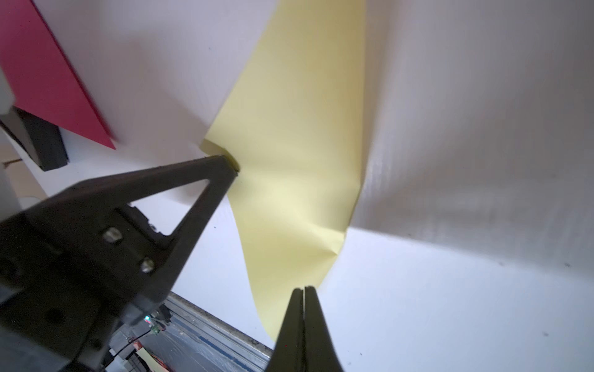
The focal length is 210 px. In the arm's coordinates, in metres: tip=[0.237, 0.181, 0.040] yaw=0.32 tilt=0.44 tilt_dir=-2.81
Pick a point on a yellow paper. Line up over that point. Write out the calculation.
Yellow paper: pixel (287, 126)
Where the gripper would land: (328, 247)
Gap right in the picture ≈ -0.022 m
Gap up in the picture ≈ 0.066 m
Picture right, in the arm's axes = (cos(yaw), sin(yaw)) = (cos(0.32), sin(0.32)) = (0.949, 0.315)
Picture up, in the arm's axes = (-sin(yaw), cos(yaw)) = (-0.315, 0.949)
Move = gap right × picture right + gap up × picture up = -0.022 × (0.949, 0.315) + 0.066 × (-0.315, 0.949) = (-0.042, 0.056) m
Target = tip + move = (0.237, 0.181) + (-0.042, 0.056) = (0.195, 0.237) m
Distance to move = √((-0.042)² + 0.056²) = 0.070 m
Lined up to begin with (within 0.02 m)? 0.070 ≥ 0.02, so no
